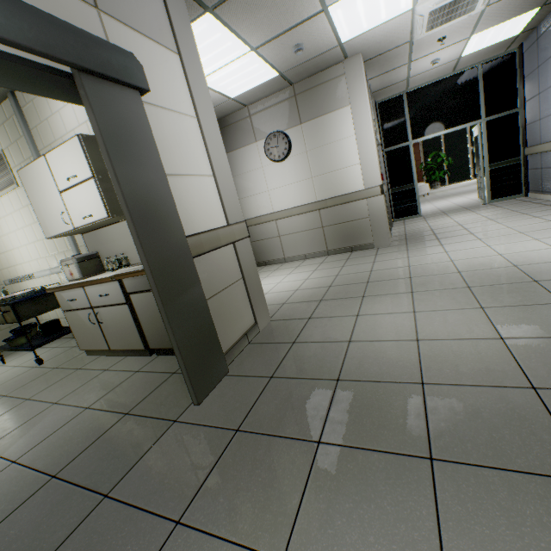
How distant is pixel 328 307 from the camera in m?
3.07

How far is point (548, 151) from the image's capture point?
5.50 m

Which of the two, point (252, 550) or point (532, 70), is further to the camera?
point (532, 70)

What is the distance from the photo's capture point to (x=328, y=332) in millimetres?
2506

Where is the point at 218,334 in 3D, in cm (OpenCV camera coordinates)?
(-49, 50, 234)

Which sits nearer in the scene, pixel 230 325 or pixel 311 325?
pixel 230 325

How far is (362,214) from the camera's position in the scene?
533 centimetres

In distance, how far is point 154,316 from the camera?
2.72 meters

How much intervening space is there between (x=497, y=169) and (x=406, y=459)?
8.32m

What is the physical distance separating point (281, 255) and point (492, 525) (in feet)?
18.2

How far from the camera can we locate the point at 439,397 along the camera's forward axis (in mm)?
1484

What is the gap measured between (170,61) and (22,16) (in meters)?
1.19

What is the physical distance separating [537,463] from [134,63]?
290cm

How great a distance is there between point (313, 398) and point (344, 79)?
17.2 ft

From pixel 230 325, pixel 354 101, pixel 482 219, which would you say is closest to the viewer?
pixel 230 325

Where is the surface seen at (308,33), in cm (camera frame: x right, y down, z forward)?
(44, -322, 366)

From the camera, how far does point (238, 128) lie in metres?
5.77

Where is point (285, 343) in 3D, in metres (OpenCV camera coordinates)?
(0.09, 0.62, 2.52)

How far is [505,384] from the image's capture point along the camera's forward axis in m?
1.46

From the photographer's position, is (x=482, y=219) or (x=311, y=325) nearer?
(x=311, y=325)

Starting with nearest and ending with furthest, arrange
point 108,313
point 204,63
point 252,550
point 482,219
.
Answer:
1. point 252,550
2. point 108,313
3. point 204,63
4. point 482,219

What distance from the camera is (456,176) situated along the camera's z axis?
1800 centimetres

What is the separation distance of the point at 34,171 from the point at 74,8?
2097 mm
